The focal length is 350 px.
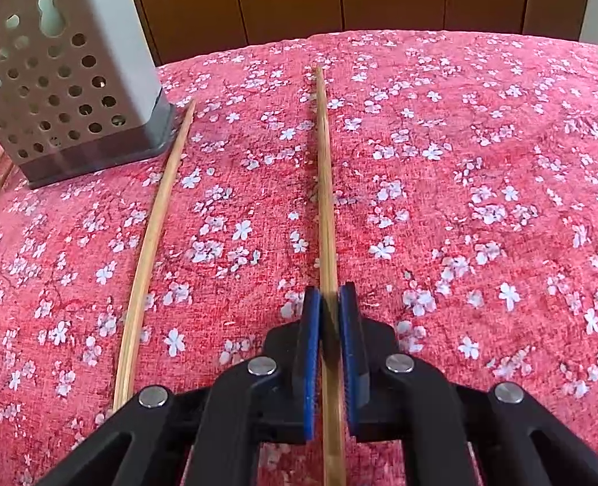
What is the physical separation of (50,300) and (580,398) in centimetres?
24.0

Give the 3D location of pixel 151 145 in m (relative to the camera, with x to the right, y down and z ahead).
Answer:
(-0.095, -0.060, 0.205)

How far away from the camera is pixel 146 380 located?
0.404 ft

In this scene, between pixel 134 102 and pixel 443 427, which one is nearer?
pixel 443 427

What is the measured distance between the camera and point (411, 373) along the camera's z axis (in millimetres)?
71

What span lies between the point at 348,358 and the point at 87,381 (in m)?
0.118

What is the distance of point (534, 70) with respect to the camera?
219 mm

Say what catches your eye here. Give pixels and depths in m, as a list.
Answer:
- loose chopstick (154,237): 0.161 m

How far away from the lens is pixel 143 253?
0.508ft

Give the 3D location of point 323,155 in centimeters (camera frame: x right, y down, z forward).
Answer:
(1.2, -4.5, 17.8)

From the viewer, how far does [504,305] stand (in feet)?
0.388

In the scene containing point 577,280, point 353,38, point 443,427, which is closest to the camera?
point 443,427

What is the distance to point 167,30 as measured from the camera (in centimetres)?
114.3

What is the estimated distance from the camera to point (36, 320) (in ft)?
0.471

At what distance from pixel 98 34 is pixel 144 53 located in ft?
0.164

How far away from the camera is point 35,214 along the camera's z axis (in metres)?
0.192

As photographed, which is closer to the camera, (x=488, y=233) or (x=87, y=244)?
(x=488, y=233)

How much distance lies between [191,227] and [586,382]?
184mm
